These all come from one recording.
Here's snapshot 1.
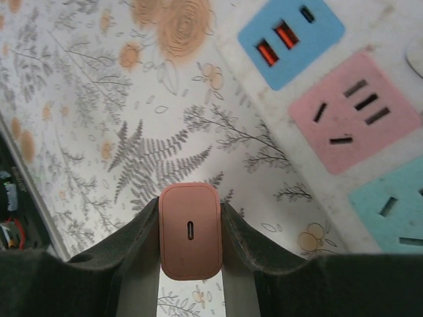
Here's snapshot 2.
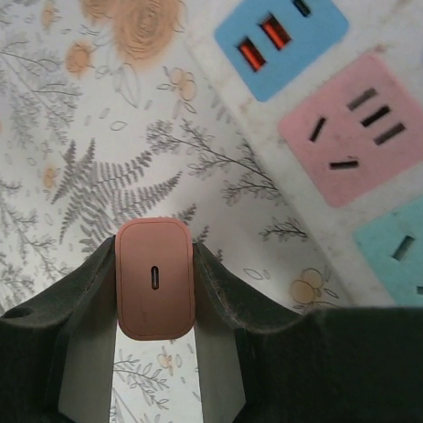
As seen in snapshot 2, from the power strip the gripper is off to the left.
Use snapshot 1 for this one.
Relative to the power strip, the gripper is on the left.
